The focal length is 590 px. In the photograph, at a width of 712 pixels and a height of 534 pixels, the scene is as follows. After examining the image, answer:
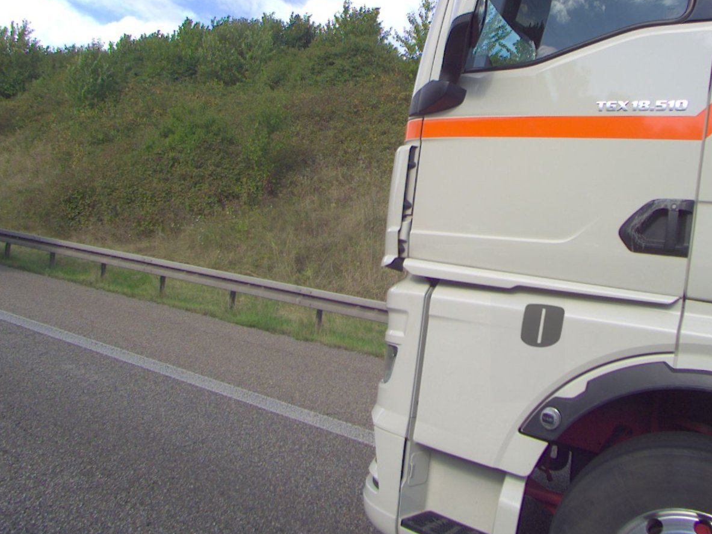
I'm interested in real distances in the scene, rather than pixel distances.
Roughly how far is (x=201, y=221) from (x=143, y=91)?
20.9 metres

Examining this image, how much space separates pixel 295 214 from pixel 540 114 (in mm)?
15805

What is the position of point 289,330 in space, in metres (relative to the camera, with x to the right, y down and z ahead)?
(-1.09, 1.00, 9.94)

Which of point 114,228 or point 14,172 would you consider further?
point 14,172

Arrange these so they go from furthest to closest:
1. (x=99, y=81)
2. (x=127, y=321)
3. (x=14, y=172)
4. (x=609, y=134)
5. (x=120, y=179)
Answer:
(x=99, y=81) → (x=14, y=172) → (x=120, y=179) → (x=127, y=321) → (x=609, y=134)

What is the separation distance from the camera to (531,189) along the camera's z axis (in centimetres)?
229

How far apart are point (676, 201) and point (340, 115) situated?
22783 mm

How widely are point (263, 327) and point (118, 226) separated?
10.9 meters

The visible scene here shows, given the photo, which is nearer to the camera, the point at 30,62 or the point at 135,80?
the point at 135,80

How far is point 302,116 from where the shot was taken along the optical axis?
941 inches

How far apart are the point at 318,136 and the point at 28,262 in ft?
36.6

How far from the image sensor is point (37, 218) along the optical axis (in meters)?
21.7

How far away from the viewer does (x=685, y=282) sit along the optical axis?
6.46 ft

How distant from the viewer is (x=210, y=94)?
34.1 m

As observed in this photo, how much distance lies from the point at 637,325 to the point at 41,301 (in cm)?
954

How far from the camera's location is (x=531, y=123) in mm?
2289

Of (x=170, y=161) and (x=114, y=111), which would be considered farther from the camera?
(x=114, y=111)

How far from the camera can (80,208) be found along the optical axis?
20031mm

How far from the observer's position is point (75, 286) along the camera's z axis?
1197 cm

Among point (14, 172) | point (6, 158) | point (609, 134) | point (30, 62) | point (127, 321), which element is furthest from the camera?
point (30, 62)

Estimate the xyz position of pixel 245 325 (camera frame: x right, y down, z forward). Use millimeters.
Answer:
(-1833, 935, 10029)

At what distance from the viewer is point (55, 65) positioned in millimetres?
46355

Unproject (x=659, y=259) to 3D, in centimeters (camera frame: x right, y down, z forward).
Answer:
(106, -3, 201)
